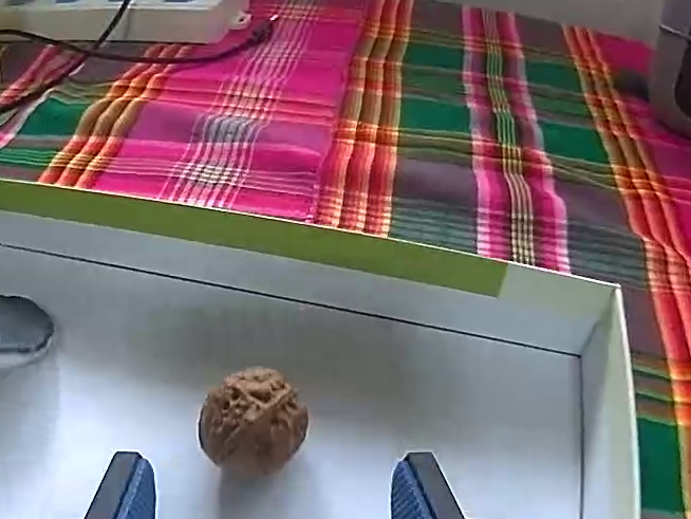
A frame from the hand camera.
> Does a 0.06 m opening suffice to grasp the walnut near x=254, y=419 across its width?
yes
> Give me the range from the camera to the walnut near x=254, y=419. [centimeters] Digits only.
16.9
